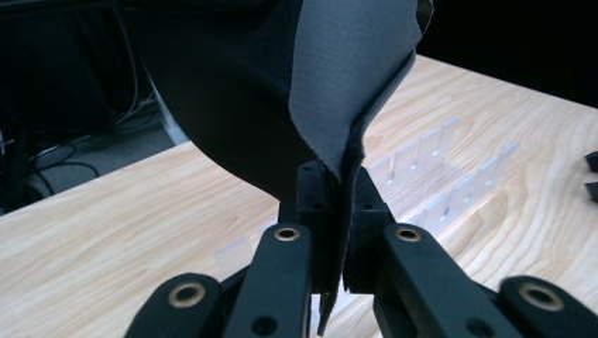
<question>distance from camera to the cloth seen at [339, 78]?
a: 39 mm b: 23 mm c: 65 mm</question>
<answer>c</answer>
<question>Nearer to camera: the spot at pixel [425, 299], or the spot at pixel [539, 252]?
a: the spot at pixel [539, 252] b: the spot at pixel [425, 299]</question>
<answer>b</answer>
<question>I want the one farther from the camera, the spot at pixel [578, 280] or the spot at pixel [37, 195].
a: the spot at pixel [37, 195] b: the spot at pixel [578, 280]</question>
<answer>a</answer>
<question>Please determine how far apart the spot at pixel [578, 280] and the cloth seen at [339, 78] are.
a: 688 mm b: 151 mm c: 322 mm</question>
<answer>c</answer>
